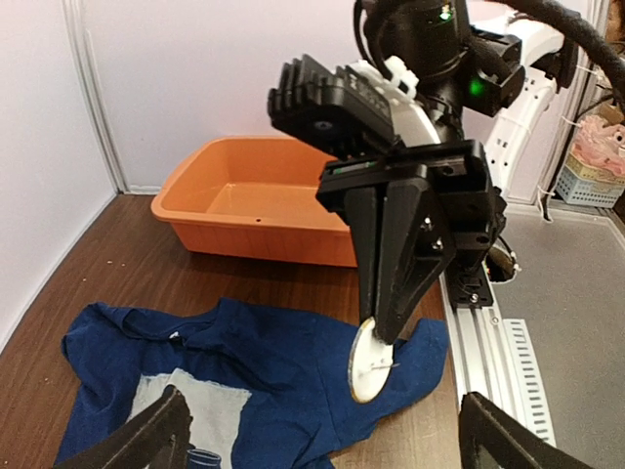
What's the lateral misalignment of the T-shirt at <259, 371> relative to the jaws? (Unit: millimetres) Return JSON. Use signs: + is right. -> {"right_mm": -75}
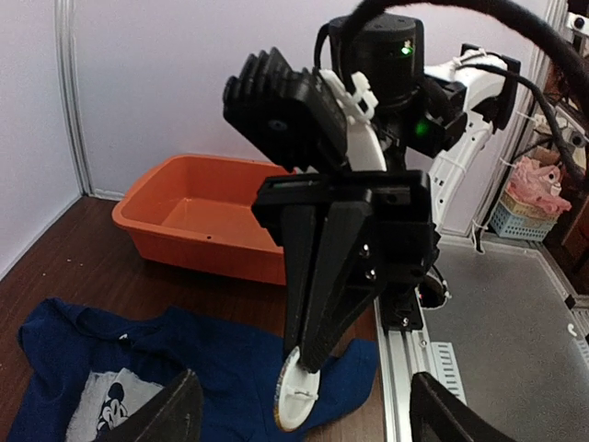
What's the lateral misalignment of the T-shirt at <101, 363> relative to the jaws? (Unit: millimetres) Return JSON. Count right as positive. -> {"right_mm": -277}
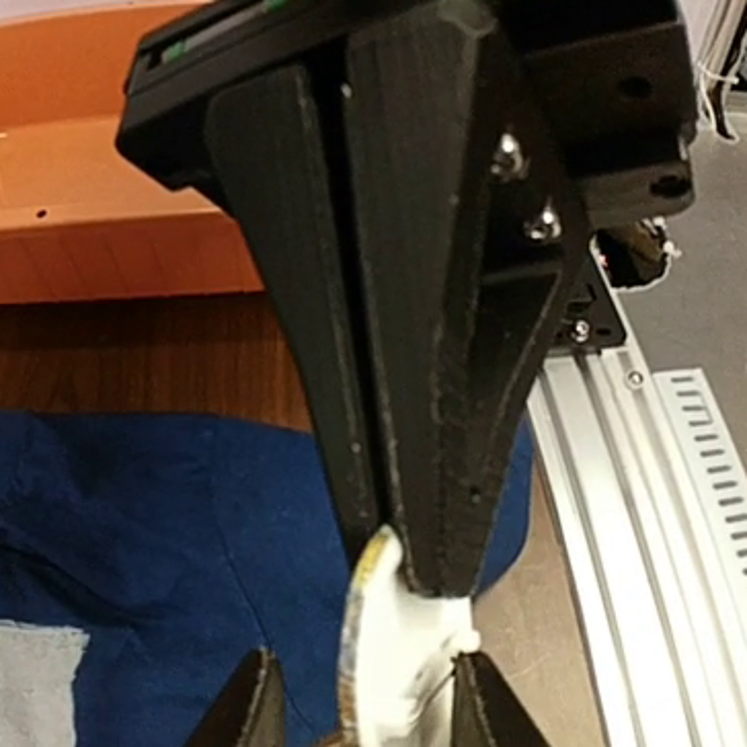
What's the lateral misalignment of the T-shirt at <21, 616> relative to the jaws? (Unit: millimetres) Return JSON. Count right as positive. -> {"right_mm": -175}
